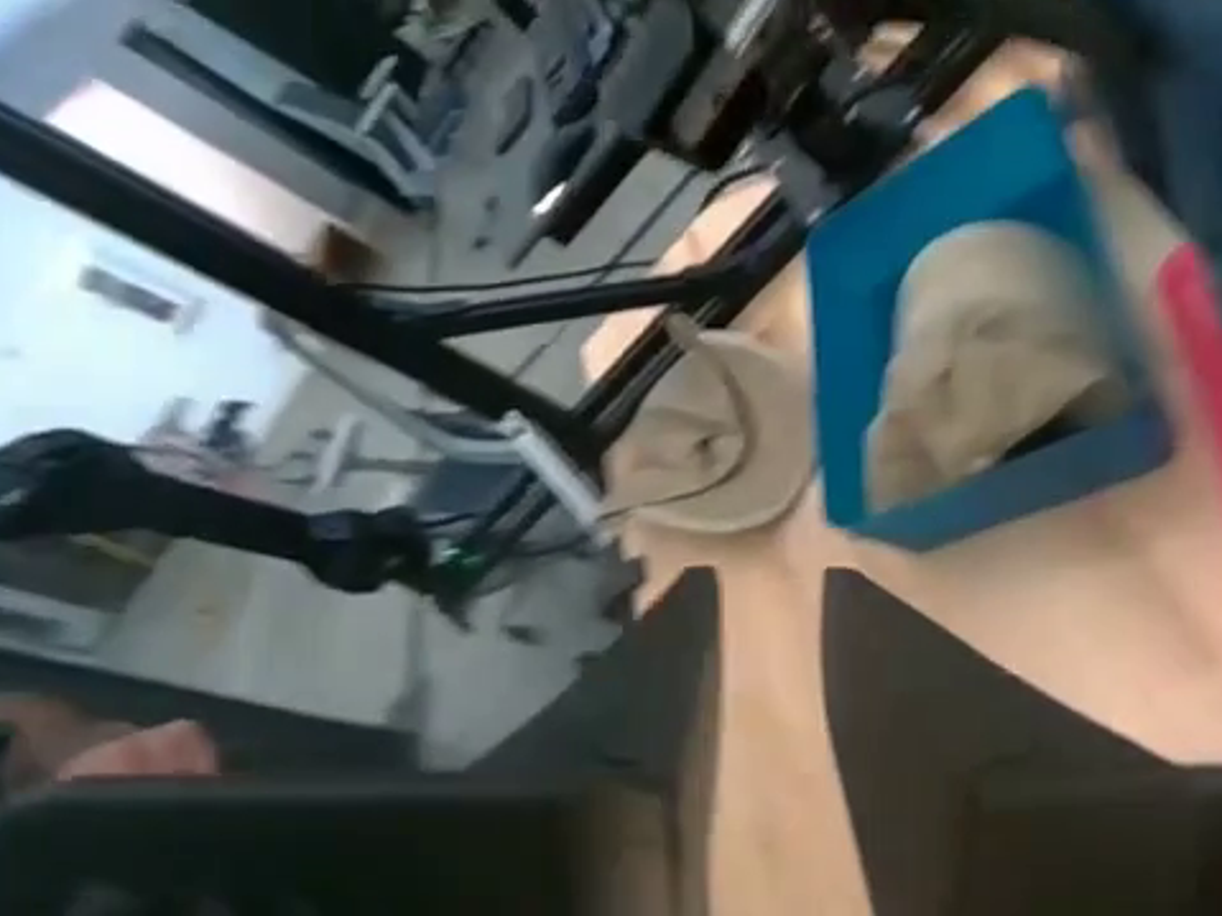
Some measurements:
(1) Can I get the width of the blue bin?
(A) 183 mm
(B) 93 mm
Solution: A
